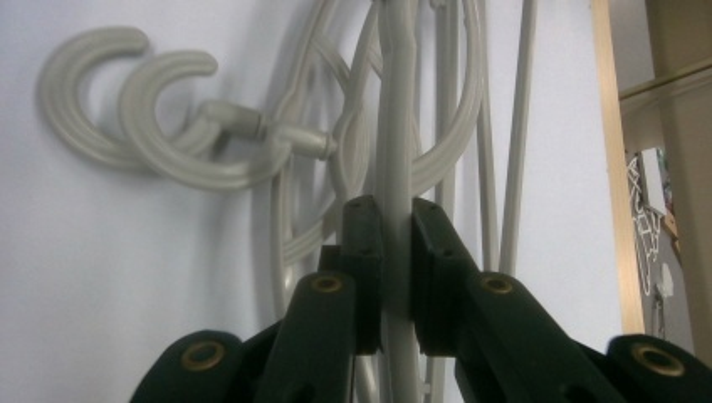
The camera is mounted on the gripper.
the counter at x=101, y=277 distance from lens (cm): 13.7
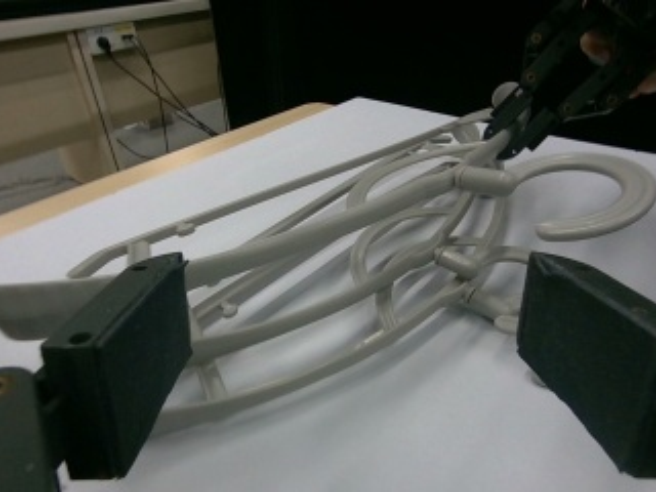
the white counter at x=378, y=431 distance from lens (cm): 21.9
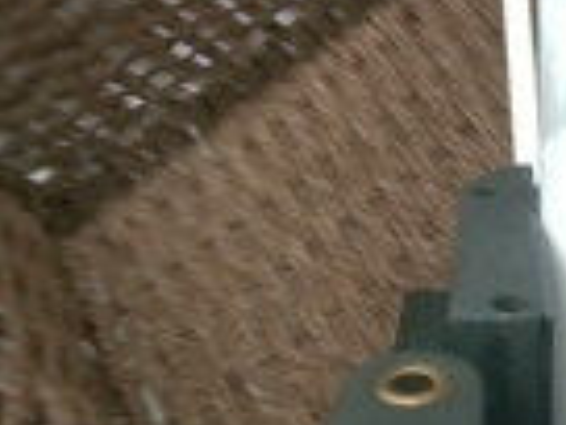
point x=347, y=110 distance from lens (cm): 31.6
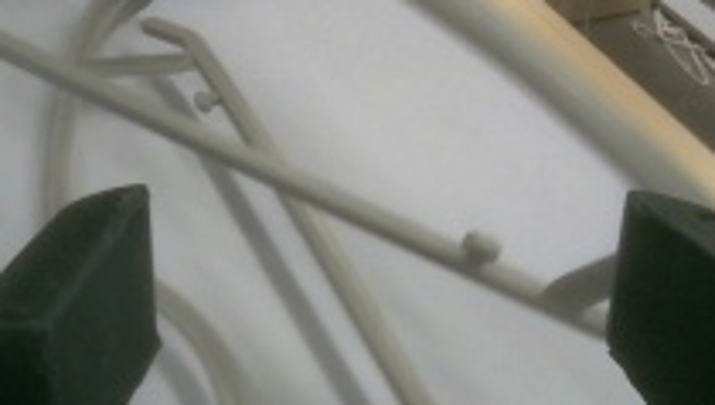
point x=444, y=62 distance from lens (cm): 43.5
